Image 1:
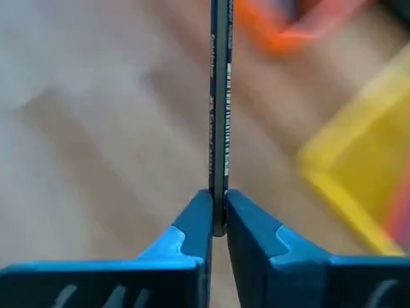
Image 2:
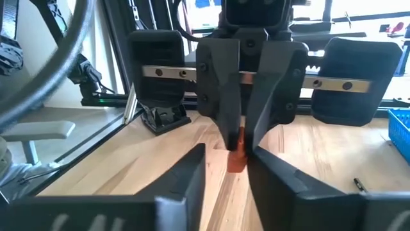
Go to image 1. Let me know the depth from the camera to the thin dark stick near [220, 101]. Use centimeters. 9.0
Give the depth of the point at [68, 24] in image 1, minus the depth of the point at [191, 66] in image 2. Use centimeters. 6.0
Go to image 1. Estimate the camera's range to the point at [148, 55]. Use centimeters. 21.6
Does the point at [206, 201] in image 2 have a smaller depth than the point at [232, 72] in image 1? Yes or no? no
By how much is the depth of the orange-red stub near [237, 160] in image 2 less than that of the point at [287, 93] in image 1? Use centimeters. 10.8
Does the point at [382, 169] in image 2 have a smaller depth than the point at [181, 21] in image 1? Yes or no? no
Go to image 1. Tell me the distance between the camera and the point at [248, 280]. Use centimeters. 7.2
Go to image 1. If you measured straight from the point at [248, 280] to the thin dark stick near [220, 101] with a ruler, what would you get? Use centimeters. 5.3
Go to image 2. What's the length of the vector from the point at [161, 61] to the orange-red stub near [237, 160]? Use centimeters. 9.5
